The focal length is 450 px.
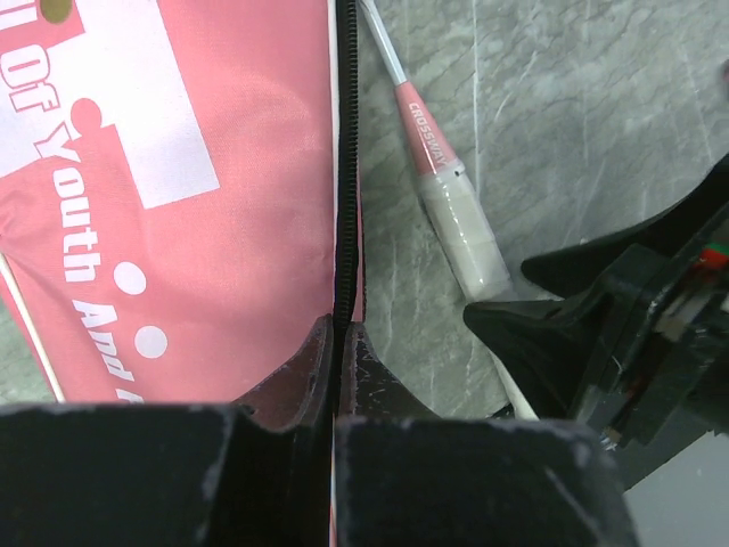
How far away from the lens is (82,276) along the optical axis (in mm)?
190

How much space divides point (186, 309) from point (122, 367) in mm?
44

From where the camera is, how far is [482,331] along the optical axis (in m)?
0.227

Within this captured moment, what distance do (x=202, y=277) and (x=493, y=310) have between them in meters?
0.133

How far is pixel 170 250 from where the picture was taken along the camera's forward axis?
0.605 ft

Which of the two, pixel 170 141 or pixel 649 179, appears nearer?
pixel 170 141

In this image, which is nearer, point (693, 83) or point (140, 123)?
point (140, 123)

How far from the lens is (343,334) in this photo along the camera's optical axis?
129 mm

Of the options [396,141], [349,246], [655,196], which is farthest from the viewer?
[655,196]

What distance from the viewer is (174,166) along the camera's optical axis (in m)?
0.181

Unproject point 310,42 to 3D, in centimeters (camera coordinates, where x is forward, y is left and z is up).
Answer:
(17.1, 2.0, 9.0)

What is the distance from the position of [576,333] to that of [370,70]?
160 millimetres

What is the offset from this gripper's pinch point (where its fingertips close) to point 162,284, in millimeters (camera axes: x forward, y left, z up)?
(37, 78, 14)

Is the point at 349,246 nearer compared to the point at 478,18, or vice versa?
the point at 349,246

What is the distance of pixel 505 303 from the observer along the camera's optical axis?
0.213 metres

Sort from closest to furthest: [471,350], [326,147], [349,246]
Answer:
[349,246] → [326,147] → [471,350]

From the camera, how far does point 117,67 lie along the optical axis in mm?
176

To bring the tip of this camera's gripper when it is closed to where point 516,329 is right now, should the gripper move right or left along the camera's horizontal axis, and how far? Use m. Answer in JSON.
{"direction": "right", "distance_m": 0.075}

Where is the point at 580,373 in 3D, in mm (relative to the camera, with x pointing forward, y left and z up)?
(177, -87, -39)

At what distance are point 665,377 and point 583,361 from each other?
0.031 meters

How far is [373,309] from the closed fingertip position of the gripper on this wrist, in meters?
0.100

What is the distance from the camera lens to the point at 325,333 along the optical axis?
0.419 feet

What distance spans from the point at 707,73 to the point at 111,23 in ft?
1.141

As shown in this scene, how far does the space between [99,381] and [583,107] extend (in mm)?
302

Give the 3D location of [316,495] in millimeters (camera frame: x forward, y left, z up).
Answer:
(72, 8, -35)

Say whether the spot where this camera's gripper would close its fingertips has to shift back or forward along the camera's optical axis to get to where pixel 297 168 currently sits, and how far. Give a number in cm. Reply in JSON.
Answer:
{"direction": "forward", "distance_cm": 2.5}

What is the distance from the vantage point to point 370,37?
22.4cm
